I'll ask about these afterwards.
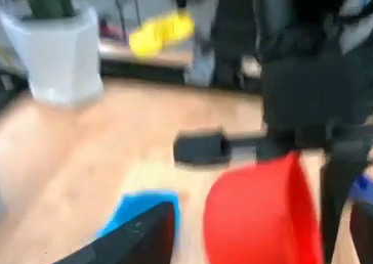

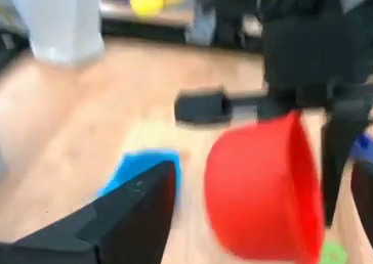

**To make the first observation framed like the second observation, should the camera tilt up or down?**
Down.

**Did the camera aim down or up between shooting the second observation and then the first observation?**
Up.

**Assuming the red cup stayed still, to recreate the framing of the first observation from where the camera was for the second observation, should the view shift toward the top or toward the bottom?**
Toward the top.

